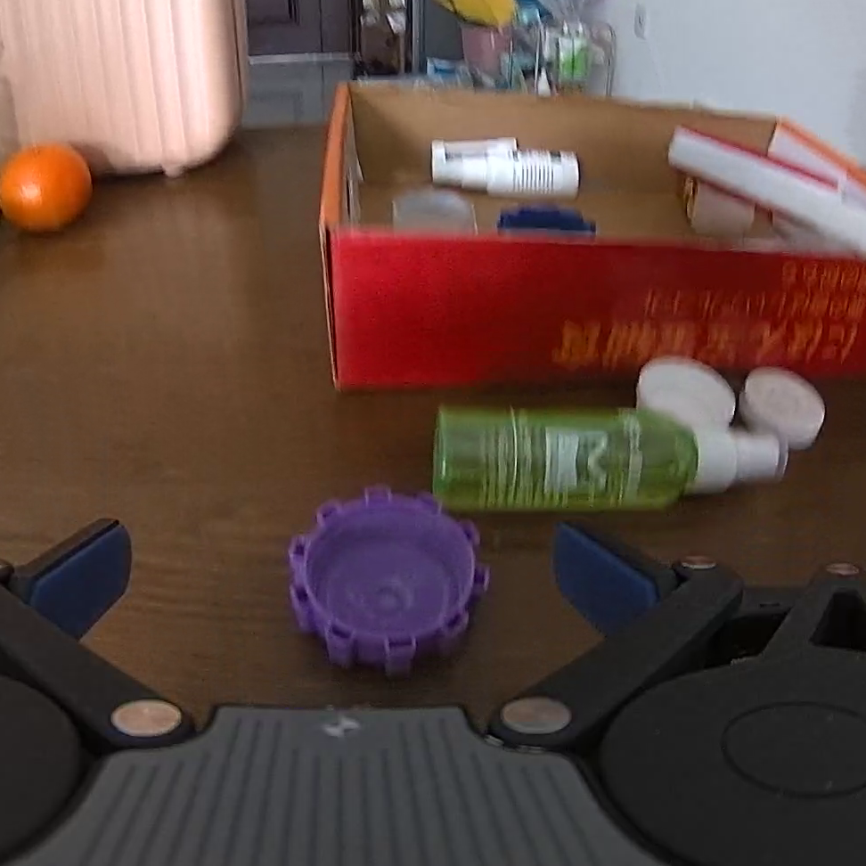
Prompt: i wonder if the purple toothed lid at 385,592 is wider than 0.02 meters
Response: yes

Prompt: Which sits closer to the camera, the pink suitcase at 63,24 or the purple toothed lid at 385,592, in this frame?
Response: purple toothed lid

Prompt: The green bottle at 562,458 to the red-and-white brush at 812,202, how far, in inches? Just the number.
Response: 7.6

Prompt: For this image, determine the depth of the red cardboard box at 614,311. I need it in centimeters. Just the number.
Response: 23.9

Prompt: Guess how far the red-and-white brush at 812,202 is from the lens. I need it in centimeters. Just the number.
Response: 25.0

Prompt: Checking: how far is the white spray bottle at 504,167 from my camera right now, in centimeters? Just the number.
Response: 41.2

